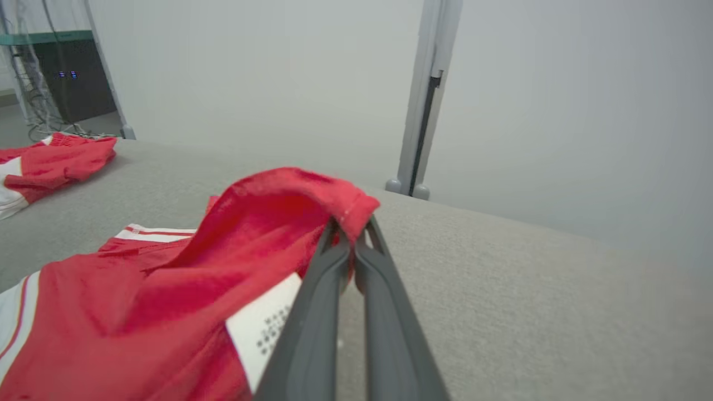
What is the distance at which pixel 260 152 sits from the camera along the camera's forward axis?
788mm

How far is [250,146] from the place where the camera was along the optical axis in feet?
2.612

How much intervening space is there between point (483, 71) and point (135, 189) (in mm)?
600

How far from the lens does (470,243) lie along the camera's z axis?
0.298 m

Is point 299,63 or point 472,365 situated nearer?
point 472,365

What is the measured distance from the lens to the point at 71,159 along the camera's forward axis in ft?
1.184

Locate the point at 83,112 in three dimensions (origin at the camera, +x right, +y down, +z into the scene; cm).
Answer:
(-166.1, -51.9, 158.6)

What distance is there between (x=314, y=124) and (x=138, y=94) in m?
0.643

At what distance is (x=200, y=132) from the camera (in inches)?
33.05

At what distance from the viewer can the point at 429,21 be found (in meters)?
0.506

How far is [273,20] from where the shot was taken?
1.977ft

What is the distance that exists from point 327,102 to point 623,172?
62.0 centimetres

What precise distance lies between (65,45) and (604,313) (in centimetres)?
237.0

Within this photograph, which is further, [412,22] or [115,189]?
[412,22]

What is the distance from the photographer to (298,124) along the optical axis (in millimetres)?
705

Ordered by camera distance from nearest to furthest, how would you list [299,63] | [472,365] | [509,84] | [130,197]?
[472,365] < [130,197] < [509,84] < [299,63]

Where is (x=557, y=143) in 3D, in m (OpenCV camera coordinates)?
(0.393, -0.104, 0.520)
